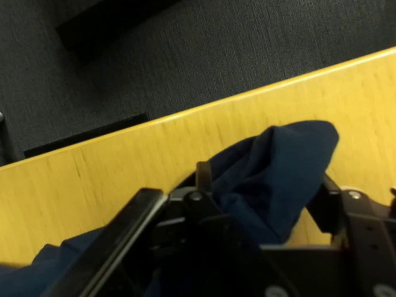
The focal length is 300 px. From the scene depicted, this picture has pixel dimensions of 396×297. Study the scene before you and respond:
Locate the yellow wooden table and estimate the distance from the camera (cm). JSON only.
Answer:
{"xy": [395, 107], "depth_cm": 17.3}

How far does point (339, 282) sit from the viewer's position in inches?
3.17

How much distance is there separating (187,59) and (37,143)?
1.902 ft

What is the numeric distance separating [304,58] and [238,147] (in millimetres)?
842

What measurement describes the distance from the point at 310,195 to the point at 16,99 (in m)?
1.119

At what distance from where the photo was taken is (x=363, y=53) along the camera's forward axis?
2.924ft

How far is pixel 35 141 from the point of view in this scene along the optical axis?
1037 millimetres

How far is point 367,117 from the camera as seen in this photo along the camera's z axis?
175mm

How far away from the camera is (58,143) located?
1028 mm

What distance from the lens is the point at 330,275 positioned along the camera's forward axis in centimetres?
8.3

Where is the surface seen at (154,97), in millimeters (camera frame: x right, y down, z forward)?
(-138, -164, 974)

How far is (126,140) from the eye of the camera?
19.5 cm

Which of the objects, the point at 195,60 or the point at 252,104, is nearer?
the point at 252,104

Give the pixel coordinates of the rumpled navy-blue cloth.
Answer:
(300,161)

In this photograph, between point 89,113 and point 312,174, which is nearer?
point 312,174

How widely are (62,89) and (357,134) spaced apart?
100.0 centimetres

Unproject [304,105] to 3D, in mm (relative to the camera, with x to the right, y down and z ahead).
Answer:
(63, -26, 178)

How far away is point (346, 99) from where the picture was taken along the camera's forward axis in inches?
6.88

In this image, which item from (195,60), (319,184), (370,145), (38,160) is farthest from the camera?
(195,60)
